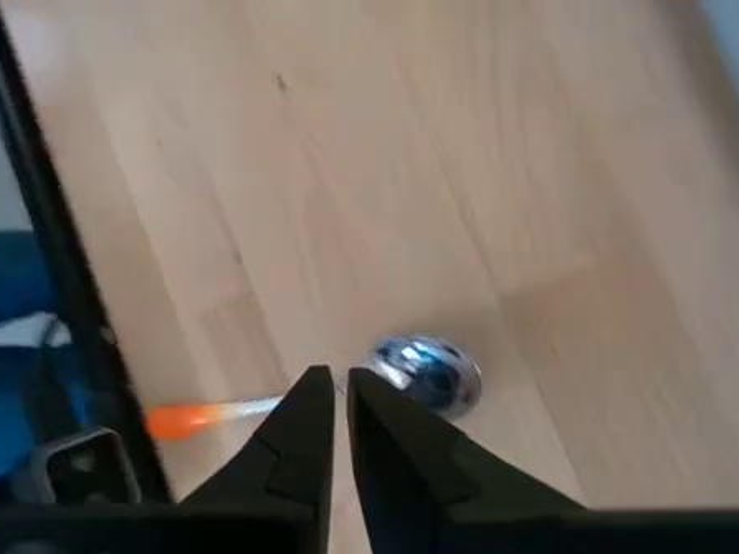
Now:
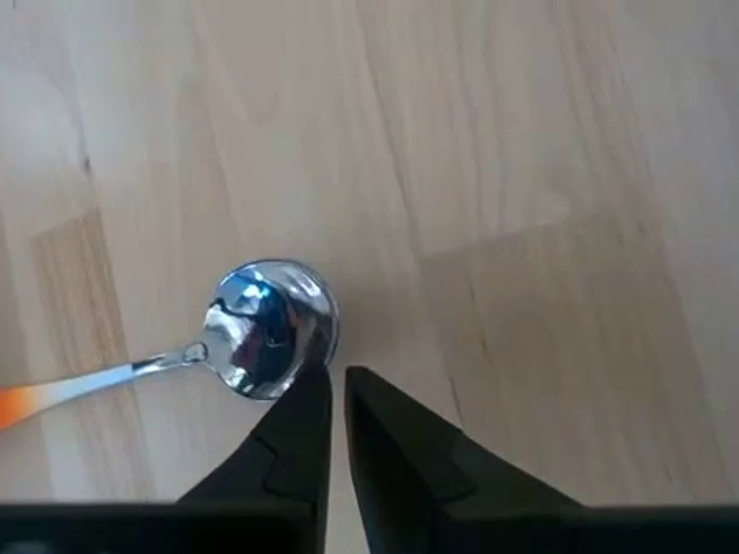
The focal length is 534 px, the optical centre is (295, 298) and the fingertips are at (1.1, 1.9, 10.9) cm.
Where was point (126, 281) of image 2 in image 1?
[284, 339]
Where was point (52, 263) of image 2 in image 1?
[221, 332]
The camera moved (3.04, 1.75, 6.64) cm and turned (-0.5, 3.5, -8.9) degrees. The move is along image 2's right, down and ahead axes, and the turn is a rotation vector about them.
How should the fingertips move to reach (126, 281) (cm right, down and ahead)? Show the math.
In image 1: (284, 339)
Lens distortion: small
With the camera's turn undone = (284, 339) rotated by (0.5, -3.5, 8.9) degrees = (246, 330)
Shift in x = 246 − 126 = 120 px
Pixels from centre = 246 − 295 = -49 px
Depth = (focal length × move right − pixels from centre × move ahead) ÷ shift = (534 × 3.04 − (-49) × 6.64) ÷ 120 = (1623.36 − (-325.36)) ÷ 120 = 1948.72 ÷ 120 = 16.2 cm
Right of the camera = (x − centre x) × depth ÷ focal length = (126 − 295) × 16.2 ÷ 534 = -5.1 cm
Down from the camera = (y − centre y) × depth ÷ focal length = (281 − 298) × 16.2 ÷ 534 = -0.5 cm
From the fingertips = (right, down, depth) − fingertips = (-5.1, -0.5, 16.2) − (1.1, 1.9, 10.9) = (-6.2, -2.4, 5.3) cm
Would the fingertips close on that exact spot? no
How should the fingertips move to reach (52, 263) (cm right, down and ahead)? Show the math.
In image 1: (221, 332)
Lens distortion: small
With the camera's turn undone = (221, 332) rotated by (0.5, -3.5, 8.9) degrees = (184, 313)
Shift in x = 184 − 52 = 132 px
Pixels from centre = 184 − 295 = -111 px
Depth = (focal length × move right − pixels from centre × move ahead) ÷ shift = (534 × 3.04 − (-111) × 6.64) ÷ 132 = (1623.36 − (-737.04)) ÷ 132 = 2360.4 ÷ 132 = 17.9 cm
Right of the camera = (x − centre x) × depth ÷ focal length = (52 − 295) × 17.9 ÷ 534 = -8.1 cm
Down from the camera = (y − centre y) × depth ÷ focal length = (263 − 298) × 17.9 ÷ 534 = -1.2 cm
From the fingertips = (right, down, depth) − fingertips = (-8.1, -1.2, 17.9) − (1.1, 1.9, 10.9) = (-9.2, -3.1, 7.0) cm
Would the fingertips close on that exact spot? no
